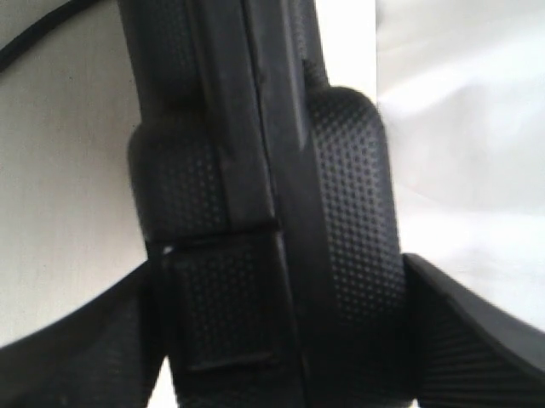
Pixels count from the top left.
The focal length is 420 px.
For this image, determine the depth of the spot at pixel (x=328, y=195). About 9.0 cm
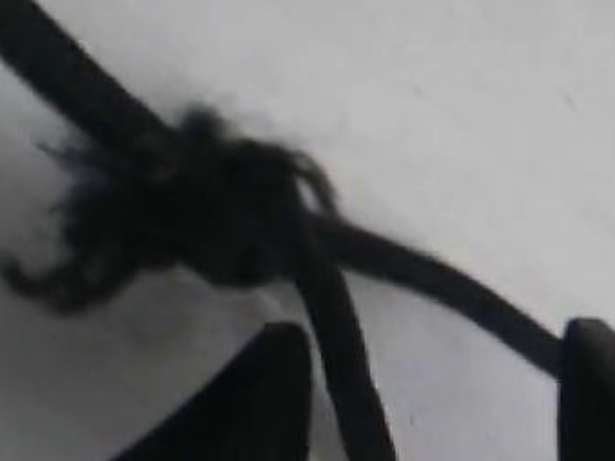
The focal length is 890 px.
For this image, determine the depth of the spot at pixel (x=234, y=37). About 15.4 cm
